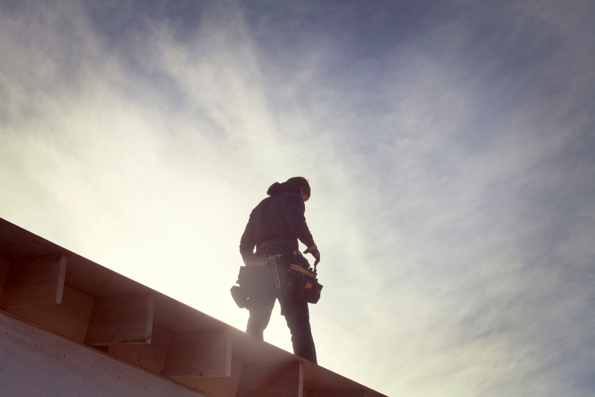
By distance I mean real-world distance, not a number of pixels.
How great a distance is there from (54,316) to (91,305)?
24 cm

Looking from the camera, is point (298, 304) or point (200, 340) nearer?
point (200, 340)

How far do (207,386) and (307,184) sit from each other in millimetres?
2250

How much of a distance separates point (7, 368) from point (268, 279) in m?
2.22

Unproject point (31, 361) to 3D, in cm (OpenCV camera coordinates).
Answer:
(-111, 68, 200)

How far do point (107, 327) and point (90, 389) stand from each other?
0.34 metres

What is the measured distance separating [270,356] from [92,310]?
43.2 inches

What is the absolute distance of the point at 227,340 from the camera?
2604 mm

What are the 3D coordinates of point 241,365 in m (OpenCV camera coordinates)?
(-0.38, 1.12, 3.20)

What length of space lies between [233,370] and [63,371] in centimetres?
126

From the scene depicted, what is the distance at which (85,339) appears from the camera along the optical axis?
2.46 metres

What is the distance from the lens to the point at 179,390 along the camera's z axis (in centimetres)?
276

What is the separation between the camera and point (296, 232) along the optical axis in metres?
4.07

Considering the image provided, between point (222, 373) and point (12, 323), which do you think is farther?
point (222, 373)

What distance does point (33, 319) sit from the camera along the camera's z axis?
221 cm

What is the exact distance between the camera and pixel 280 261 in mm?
3895

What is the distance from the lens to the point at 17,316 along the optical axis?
2105 millimetres

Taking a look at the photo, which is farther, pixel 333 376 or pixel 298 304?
pixel 298 304

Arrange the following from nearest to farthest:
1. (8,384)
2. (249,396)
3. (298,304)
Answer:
(8,384) < (249,396) < (298,304)

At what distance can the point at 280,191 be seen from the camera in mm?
4512

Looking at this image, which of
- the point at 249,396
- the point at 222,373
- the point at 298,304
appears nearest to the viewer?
the point at 222,373

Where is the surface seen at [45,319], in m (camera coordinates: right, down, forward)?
(-1.21, 0.58, 2.28)

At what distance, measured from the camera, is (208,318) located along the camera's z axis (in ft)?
8.40
